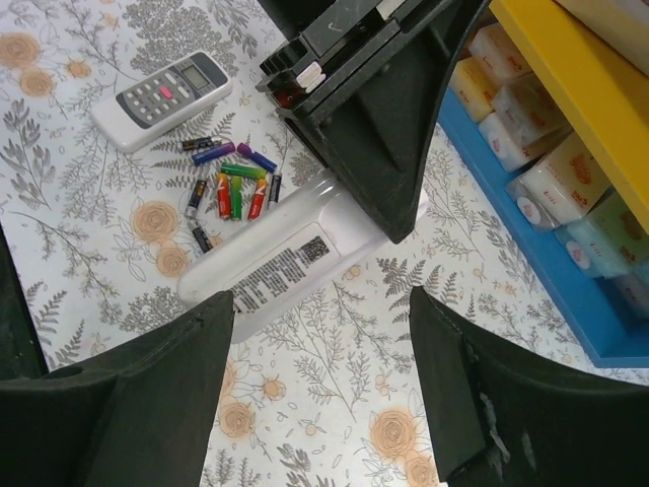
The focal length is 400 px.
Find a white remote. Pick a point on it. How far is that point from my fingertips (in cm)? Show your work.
Where the fingertips would meet: pixel (321, 299), depth ≈ 14.9 cm
White remote: pixel (134, 117), depth ≈ 36.7 cm
Forward = object depth - fingertip depth = 36.7 - 14.9 = 21.8 cm
Right of the fingertips ≈ -17.6 cm
Down from the fingertips ≈ -14.0 cm
Distance = √(forward² + right² + down²) = √(21.8² + (-17.6)² + (-14.0)²) = 31.3 cm
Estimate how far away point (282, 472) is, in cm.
32.8
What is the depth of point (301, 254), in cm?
19.4
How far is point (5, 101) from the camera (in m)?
0.359
